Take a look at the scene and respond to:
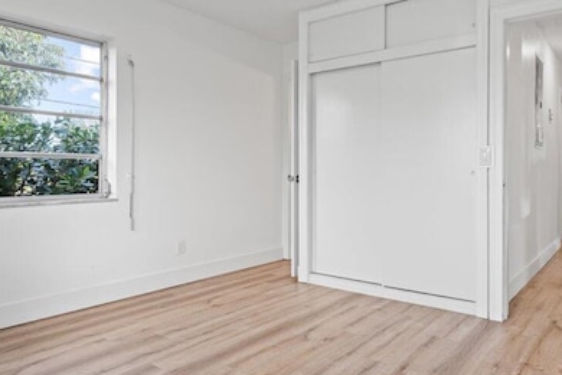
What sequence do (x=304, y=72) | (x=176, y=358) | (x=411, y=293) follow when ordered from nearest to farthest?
(x=176, y=358)
(x=411, y=293)
(x=304, y=72)

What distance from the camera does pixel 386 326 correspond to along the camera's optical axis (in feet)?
9.55

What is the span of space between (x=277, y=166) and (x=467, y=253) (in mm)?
2751

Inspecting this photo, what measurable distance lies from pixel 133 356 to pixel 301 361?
98cm

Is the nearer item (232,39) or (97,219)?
(97,219)

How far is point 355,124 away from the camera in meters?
3.85

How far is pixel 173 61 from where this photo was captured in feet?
13.9

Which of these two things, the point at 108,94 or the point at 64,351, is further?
the point at 108,94

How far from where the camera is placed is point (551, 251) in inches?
187

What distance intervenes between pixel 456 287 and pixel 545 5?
2.10 meters

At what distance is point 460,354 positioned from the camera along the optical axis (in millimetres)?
2398

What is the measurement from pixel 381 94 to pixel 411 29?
1.91ft

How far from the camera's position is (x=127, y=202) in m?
3.98

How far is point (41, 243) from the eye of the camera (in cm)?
350

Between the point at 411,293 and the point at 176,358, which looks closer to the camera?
the point at 176,358

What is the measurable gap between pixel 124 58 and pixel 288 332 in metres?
2.68

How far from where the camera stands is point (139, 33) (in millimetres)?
4009

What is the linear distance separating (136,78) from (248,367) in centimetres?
271

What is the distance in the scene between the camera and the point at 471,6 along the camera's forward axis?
2994 mm

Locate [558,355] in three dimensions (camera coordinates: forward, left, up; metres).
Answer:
(2.29, -1.59, -0.97)

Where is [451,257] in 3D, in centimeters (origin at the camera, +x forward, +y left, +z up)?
(316, -132, -54)

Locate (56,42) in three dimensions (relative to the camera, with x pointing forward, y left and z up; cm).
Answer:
(369, 173, 115)

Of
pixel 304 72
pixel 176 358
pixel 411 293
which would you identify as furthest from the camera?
pixel 304 72
